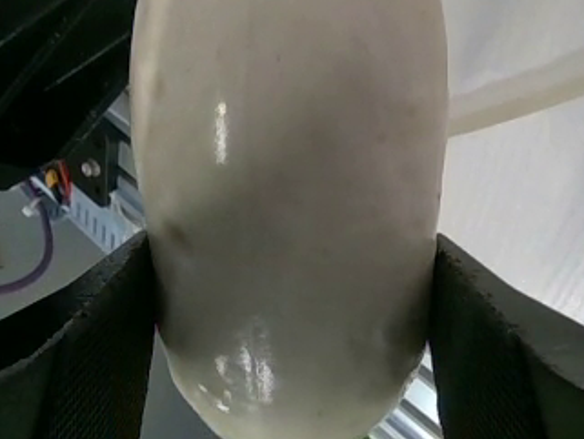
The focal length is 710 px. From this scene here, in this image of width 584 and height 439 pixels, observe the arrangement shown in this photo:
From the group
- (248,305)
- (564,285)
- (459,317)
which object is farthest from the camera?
(564,285)

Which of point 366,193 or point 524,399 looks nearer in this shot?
point 524,399

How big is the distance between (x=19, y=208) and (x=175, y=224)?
0.62 m

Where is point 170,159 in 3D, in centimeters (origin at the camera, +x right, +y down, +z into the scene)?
(-2.2, -1.1, 12.9)

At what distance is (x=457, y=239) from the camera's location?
0.34m

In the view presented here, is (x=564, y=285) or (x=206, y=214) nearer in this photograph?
(x=206, y=214)

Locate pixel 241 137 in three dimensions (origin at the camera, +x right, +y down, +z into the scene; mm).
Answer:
(-9, -14, 120)

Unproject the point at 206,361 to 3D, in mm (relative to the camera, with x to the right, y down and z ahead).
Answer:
(-16, 27, 139)

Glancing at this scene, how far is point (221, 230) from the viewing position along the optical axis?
130mm

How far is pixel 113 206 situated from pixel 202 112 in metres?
0.45

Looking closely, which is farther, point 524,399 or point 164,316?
point 164,316

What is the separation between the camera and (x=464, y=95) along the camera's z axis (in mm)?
304

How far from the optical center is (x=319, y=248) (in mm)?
129

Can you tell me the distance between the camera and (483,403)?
0.10m

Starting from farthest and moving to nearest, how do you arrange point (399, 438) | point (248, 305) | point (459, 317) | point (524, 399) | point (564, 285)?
1. point (399, 438)
2. point (564, 285)
3. point (248, 305)
4. point (459, 317)
5. point (524, 399)

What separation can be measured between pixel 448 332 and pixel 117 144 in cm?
42.6

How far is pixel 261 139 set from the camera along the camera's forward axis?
120 millimetres

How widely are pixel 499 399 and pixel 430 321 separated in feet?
0.14

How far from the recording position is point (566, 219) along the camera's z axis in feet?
0.98

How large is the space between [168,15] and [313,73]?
0.091ft

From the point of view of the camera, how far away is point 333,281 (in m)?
0.13

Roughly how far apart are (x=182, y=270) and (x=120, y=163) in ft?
1.31

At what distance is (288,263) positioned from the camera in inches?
5.12
